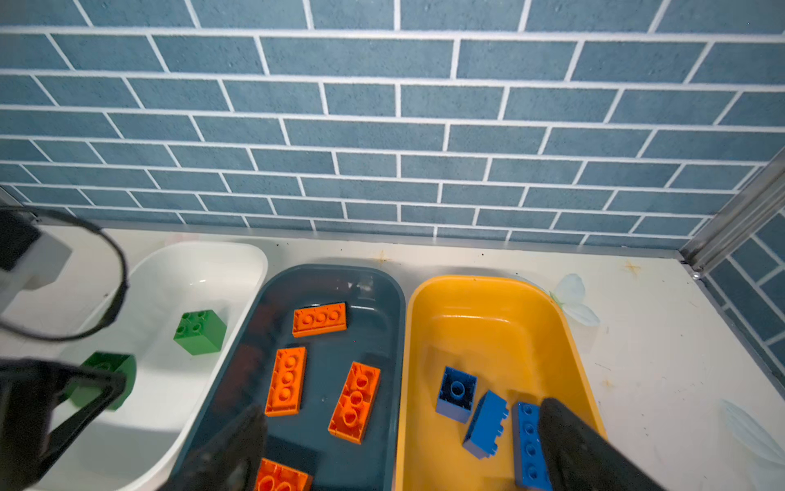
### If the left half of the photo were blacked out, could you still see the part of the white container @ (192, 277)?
no

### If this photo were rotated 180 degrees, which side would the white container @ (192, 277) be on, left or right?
right

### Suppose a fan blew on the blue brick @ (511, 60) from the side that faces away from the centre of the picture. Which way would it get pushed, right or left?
left

